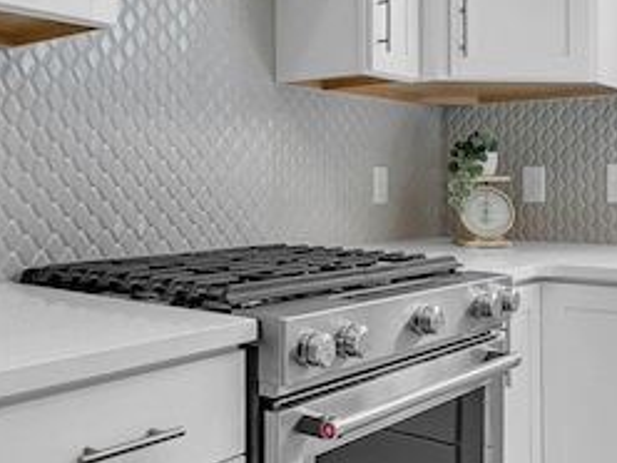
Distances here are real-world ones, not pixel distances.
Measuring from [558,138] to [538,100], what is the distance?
143 millimetres

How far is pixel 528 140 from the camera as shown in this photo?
9.46 ft

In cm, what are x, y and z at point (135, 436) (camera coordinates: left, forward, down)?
(23, 110, 27)

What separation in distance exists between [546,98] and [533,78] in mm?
481

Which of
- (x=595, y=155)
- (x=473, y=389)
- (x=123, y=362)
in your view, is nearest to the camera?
(x=123, y=362)

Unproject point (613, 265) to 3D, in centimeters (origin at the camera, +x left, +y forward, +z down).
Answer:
(-75, 209, 8)

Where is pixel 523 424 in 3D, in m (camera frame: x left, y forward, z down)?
(-0.52, 2.07, 0.47)

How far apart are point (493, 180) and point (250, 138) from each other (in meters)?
0.80

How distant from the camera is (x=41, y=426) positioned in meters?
0.99

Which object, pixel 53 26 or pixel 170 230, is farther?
pixel 170 230

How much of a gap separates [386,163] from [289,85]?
0.54m

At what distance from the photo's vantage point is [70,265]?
1.73m

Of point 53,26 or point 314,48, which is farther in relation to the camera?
point 314,48

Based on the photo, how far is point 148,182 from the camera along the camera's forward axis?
1.96 meters

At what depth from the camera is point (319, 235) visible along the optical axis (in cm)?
248

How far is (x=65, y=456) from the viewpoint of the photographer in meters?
1.01

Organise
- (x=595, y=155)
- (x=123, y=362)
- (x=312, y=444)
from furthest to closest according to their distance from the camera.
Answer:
(x=595, y=155), (x=312, y=444), (x=123, y=362)

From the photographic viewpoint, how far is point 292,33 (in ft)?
7.42

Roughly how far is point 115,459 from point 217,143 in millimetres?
1180

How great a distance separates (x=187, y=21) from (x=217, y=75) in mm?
162

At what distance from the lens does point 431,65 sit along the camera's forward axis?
7.67 ft

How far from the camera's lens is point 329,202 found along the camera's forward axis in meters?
2.52

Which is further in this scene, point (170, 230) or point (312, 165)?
point (312, 165)
